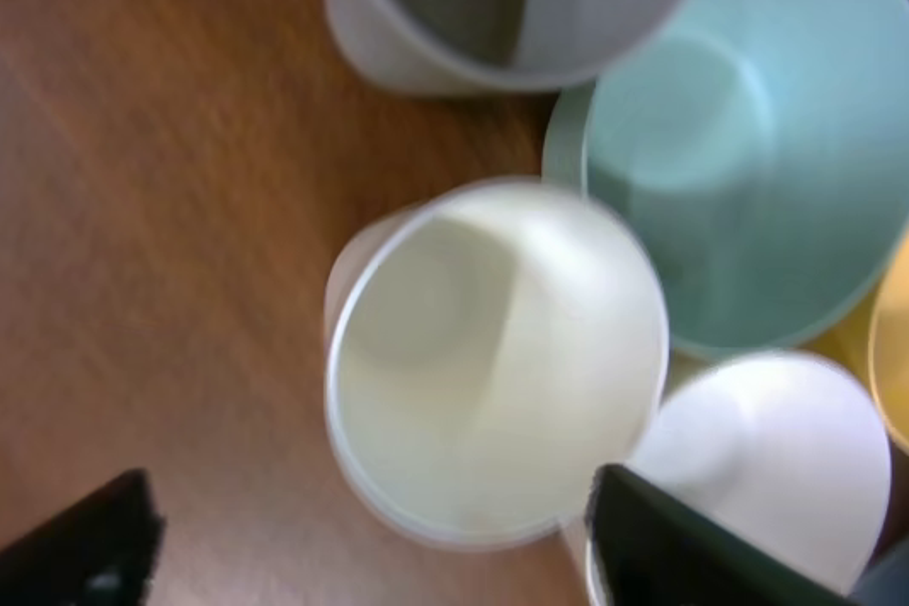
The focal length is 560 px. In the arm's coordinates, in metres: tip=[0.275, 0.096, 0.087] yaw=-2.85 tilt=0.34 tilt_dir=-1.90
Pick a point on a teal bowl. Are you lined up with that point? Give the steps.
Teal bowl: pixel (743, 137)
Going straight down, the gripper lands at: (355, 447)
Error right in the image ≈ 0.157 m
Error up in the image ≈ 0.075 m
Image right, in the arm's axes = (cos(yaw), sin(yaw)) = (cos(-2.85), sin(-2.85)) = (-0.958, -0.287)
Image up, in the arm's axes = (-sin(yaw), cos(yaw)) = (0.287, -0.958)
Move = error right * image right + error up * image up = 0.157 * (-0.958, -0.287) + 0.075 * (0.287, -0.958) = (-0.129, -0.117) m
Target = tip + move = (0.275, 0.096) + (-0.129, -0.117) = (0.146, -0.021) m
Length of the move = sqrt((-0.129)^2 + (-0.117)^2) = 0.174 m
Lined up (within 0.02 m)? 0.174 >= 0.02, so no
